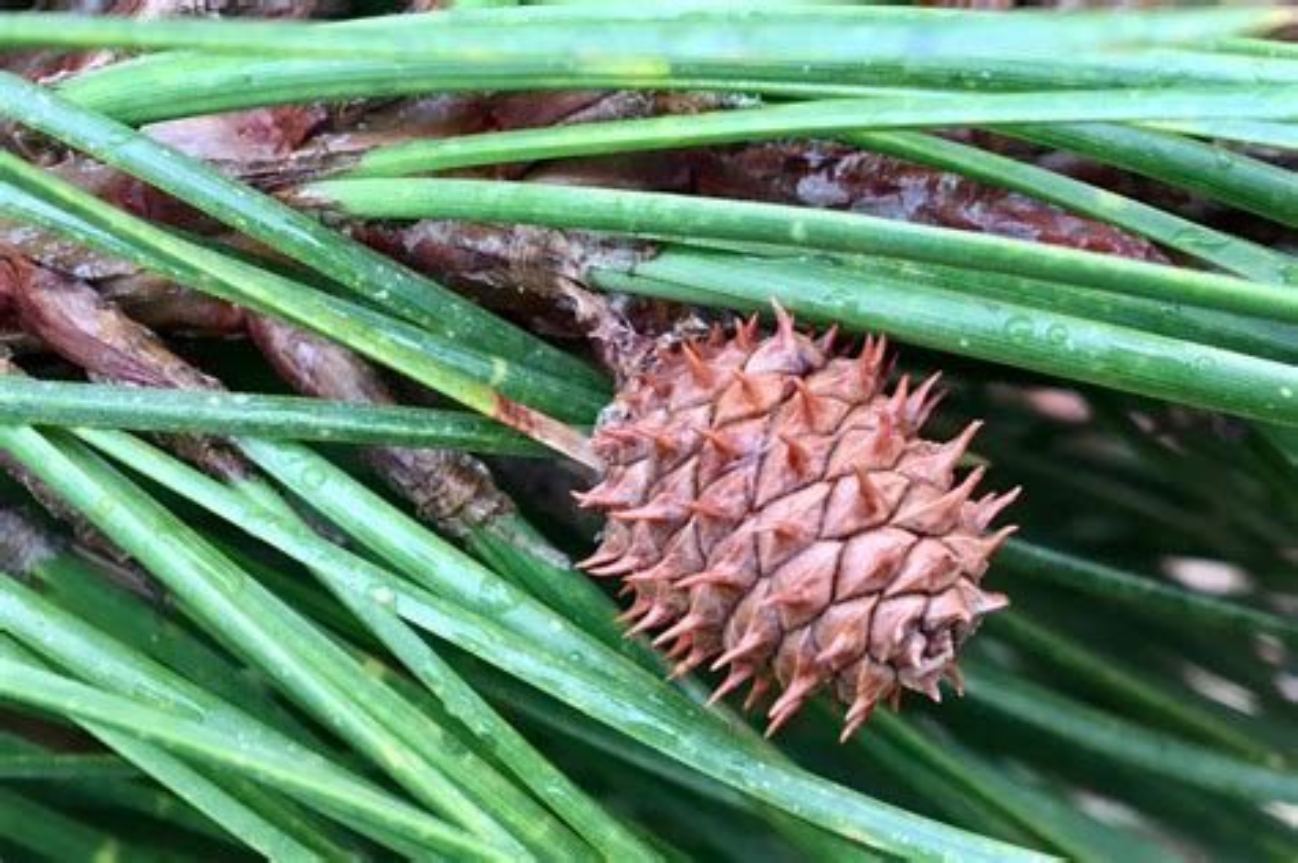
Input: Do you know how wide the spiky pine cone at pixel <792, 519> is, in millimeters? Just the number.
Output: 20
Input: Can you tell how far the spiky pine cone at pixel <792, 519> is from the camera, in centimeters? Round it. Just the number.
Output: 11
